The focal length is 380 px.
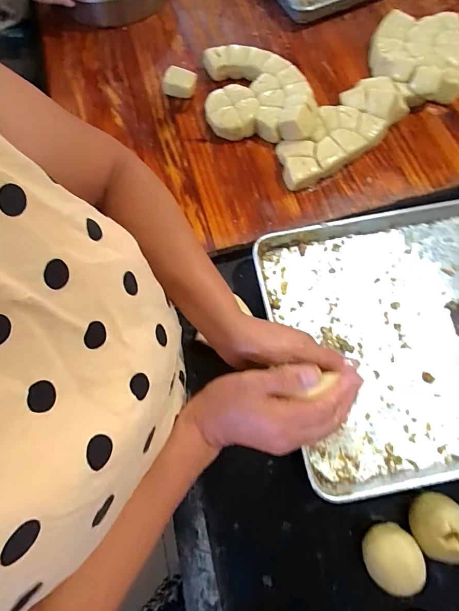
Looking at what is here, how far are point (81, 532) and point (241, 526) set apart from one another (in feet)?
1.39

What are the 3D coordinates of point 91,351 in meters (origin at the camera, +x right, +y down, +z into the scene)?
(-0.097, 0.031, 0.266)

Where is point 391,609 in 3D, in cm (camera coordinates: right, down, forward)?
(20.7, 38.9, 57.2)

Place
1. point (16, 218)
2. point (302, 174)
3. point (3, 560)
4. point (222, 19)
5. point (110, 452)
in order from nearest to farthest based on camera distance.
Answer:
point (3, 560), point (16, 218), point (110, 452), point (302, 174), point (222, 19)

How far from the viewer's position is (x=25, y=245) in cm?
21.7

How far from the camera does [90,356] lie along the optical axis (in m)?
0.26

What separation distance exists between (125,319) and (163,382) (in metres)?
0.06

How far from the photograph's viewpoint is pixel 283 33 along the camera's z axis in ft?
2.62

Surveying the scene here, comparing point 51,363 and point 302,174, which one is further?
point 302,174

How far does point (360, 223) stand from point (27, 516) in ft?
2.06

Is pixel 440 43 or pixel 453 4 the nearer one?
pixel 440 43

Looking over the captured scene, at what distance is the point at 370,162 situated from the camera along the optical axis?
2.357 feet

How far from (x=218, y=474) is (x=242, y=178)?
19.94 inches

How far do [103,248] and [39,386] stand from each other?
10.4 centimetres

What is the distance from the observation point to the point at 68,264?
0.804ft

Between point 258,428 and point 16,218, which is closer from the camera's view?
point 16,218

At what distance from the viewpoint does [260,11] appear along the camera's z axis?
2.619 ft

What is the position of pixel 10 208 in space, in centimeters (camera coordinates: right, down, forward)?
(-13.0, -5.7, 20.9)

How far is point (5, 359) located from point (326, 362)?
270 mm

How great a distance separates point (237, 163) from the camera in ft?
2.33

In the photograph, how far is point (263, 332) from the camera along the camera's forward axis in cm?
37.1

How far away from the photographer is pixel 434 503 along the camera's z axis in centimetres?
57.8

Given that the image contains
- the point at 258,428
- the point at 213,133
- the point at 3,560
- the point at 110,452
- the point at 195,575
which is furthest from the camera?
the point at 213,133
